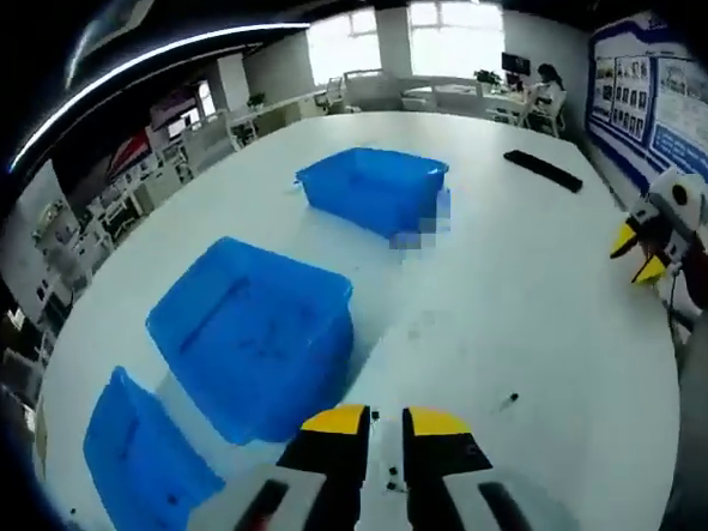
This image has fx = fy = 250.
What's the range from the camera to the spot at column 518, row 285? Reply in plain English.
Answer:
The depth is 0.198m.
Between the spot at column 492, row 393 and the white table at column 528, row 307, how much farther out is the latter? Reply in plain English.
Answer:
It's 0.042m deeper.
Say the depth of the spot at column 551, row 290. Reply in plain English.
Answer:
Roughly 0.185m from the viewpoint.
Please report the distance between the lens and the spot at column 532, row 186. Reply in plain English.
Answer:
I'd estimate 0.334m.
